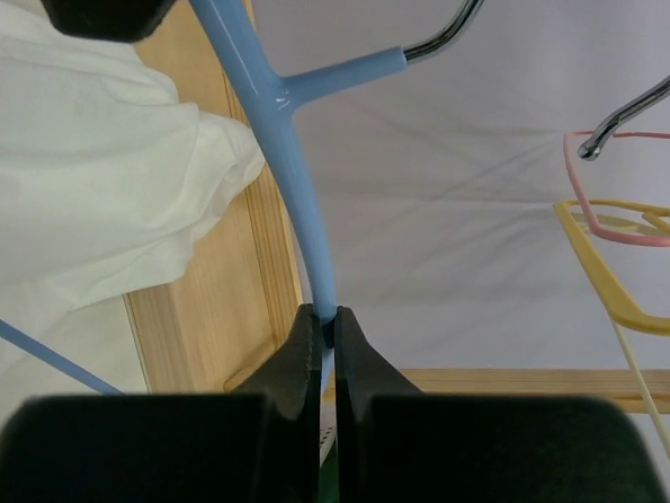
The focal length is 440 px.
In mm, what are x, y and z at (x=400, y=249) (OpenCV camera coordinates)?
(93, -2, 632)

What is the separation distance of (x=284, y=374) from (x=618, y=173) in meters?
0.57

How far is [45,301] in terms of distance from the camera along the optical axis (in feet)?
0.94

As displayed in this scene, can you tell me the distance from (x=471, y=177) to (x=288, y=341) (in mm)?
521

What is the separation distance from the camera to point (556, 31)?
1.666 feet

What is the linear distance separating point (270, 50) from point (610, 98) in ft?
1.44

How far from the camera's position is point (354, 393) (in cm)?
7.4

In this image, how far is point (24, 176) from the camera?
270 mm

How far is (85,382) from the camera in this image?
0.33 m

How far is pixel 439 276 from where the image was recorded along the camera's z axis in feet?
2.04

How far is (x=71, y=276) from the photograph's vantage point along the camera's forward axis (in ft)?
0.98

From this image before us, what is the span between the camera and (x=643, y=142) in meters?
0.51

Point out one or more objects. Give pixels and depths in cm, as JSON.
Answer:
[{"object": "cloth", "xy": [71, 173], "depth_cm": 28.8}]

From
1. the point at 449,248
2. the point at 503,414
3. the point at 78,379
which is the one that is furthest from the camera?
the point at 449,248

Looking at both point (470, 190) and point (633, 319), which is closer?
point (633, 319)

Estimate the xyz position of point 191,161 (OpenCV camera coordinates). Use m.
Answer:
(-0.113, -0.071, 0.348)

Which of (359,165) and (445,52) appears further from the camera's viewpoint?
(359,165)

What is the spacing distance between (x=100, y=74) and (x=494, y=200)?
0.46m
